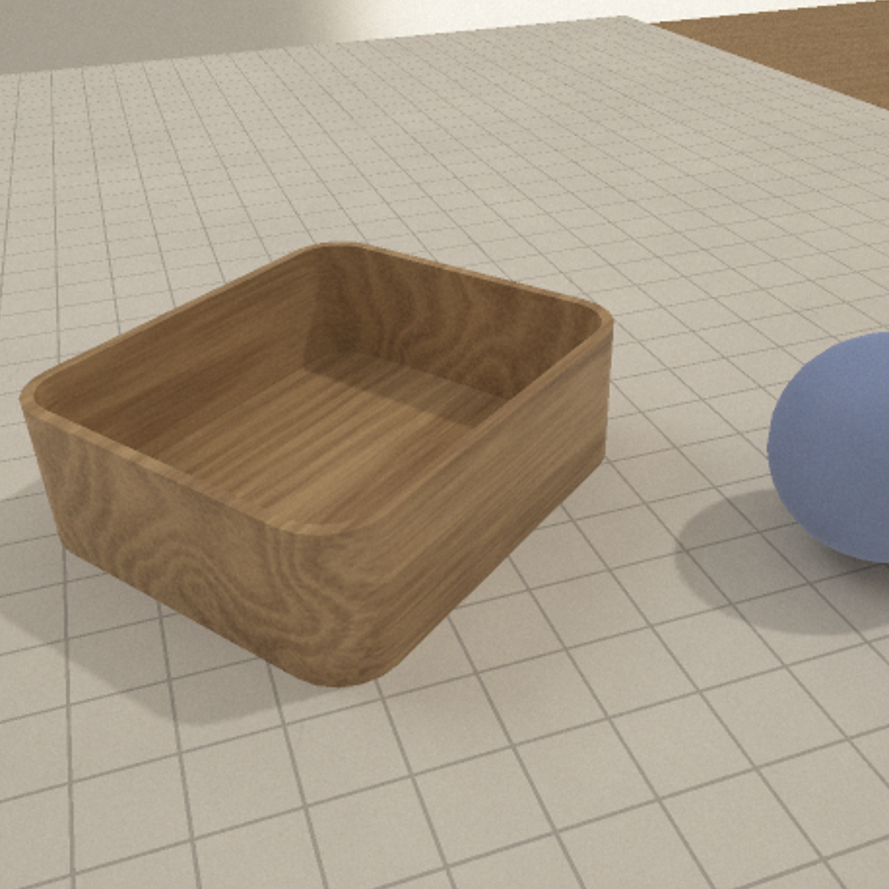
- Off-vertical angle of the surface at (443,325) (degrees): 0°
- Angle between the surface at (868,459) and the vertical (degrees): 25°
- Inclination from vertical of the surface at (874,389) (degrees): 54°
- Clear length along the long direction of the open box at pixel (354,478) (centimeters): 12.2 centimetres
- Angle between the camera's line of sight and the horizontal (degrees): 33°
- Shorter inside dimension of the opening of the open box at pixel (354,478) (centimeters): 10.7 centimetres
